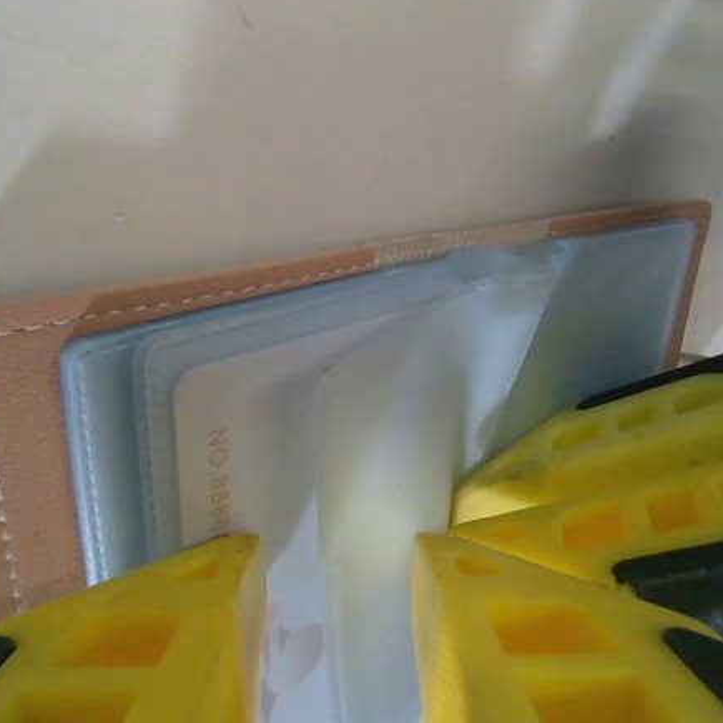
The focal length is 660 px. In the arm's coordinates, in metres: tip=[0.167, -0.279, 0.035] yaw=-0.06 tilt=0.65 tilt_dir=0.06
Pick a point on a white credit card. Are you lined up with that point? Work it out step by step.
White credit card: at (246, 447)
Spot straight below the gripper: (297, 529)
Gap right in the picture ≈ -0.008 m
Gap up in the picture ≈ 0.019 m
Picture right, in the arm's axes = (cos(yaw), sin(yaw)) = (cos(-0.06), sin(-0.06)) = (0.998, -0.060)
Picture up, in the arm's axes = (-sin(yaw), cos(yaw)) = (0.060, 0.998)
Move = gap right * picture right + gap up * picture up = -0.008 * (0.998, -0.060) + 0.019 * (0.060, 0.998) = (-0.007, 0.019) m
Goal = tip + move = (0.167, -0.279) + (-0.007, 0.019) = (0.160, -0.260) m
Distance to move = sqrt((-0.007)^2 + 0.019^2) = 0.02025 m
Lined up (within 0.02 m)? 0.02025 >= 0.02, so no
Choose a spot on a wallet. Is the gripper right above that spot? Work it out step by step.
Wallet: at (304, 403)
Spot straight below the gripper: (297, 529)
Gap right in the picture ≈ 0.002 m
Gap up in the picture ≈ 0.022 m
Picture right, in the arm's axes = (cos(yaw), sin(yaw)) = (cos(-0.06), sin(-0.06)) = (0.998, -0.060)
Picture up, in the arm's axes = (-sin(yaw), cos(yaw)) = (0.060, 0.998)
Move = gap right * picture right + gap up * picture up = 0.002 * (0.998, -0.060) + 0.022 * (0.060, 0.998) = (0.003, 0.022) m
Goal = tip + move = (0.167, -0.279) + (0.003, 0.022) = (0.170, -0.257) m
Distance to move = sqrt(0.003^2 + 0.022^2) = 0.022 m
Lined up (within 0.02 m)? 0.022 >= 0.02, so no
